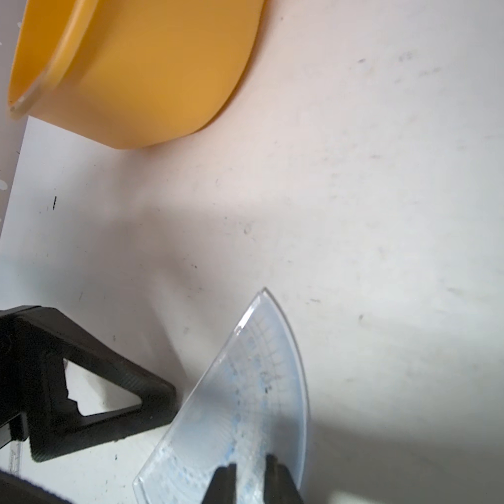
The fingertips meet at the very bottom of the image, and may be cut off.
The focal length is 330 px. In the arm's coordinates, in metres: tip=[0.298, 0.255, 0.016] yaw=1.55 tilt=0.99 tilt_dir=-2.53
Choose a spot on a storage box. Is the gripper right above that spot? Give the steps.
Storage box: pixel (141, 71)
Spot straight below the gripper: (271, 476)
Gap right in the image ~ -0.022 m
Gap up in the image ~ 0.127 m
Image right, in the arm's axes = (cos(yaw), sin(yaw)) = (cos(1.55), sin(1.55)) = (0.021, 1.000)
Image up, in the arm's axes = (-sin(yaw), cos(yaw)) = (-1.000, 0.021)
Move = gap right * image right + gap up * image up = -0.022 * (0.021, 1.000) + 0.127 * (-1.000, 0.021) = (-0.127, -0.019) m
Target = tip + move = (0.298, 0.255) + (-0.127, -0.019) = (0.171, 0.236) m
Length of the move = sqrt((-0.127)**2 + (-0.019)**2) = 0.128 m
Lined up (within 0.02 m)? 0.128 >= 0.02, so no
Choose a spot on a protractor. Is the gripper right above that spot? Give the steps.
Protractor: pixel (248, 411)
Spot straight below the gripper: (271, 476)
Gap right in the image ~ -0.008 m
Gap up in the image ~ 0.018 m
Image right, in the arm's axes = (cos(yaw), sin(yaw)) = (cos(1.55), sin(1.55)) = (0.021, 1.000)
Image up, in the arm's axes = (-sin(yaw), cos(yaw)) = (-1.000, 0.021)
Move = gap right * image right + gap up * image up = -0.008 * (0.021, 1.000) + 0.018 * (-1.000, 0.021) = (-0.018, -0.008) m
Target = tip + move = (0.298, 0.255) + (-0.018, -0.008) = (0.280, 0.247) m
Length of the move = sqrt((-0.018)**2 + (-0.008)**2) = 0.01970 m
Lined up (within 0.02 m)? 0.01970 < 0.02, so yes
